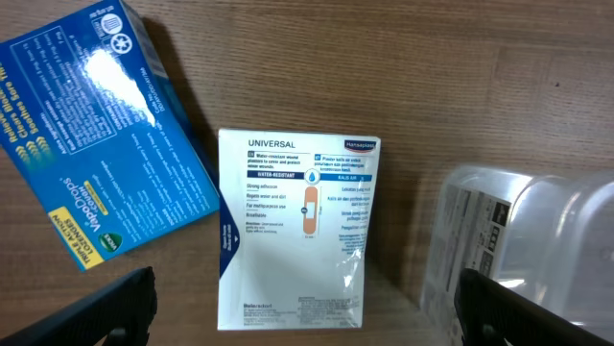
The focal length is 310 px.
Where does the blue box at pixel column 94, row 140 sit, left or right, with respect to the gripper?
left

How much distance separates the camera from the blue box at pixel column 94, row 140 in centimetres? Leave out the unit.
14.9

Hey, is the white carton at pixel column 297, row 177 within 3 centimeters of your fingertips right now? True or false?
false

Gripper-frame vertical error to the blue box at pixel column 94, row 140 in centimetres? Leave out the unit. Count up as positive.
2.1

